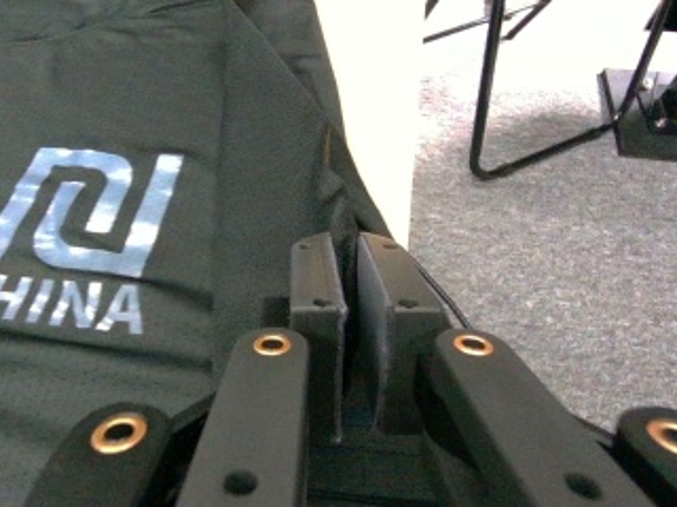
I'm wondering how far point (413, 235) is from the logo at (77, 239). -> ~84.0 cm
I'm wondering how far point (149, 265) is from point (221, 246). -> ~2.6 cm
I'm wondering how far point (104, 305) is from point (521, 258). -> ~90.3 cm
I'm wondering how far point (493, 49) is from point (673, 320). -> ~58.1 cm
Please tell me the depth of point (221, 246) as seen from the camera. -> ~16.3 cm
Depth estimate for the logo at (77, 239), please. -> ~16.2 cm
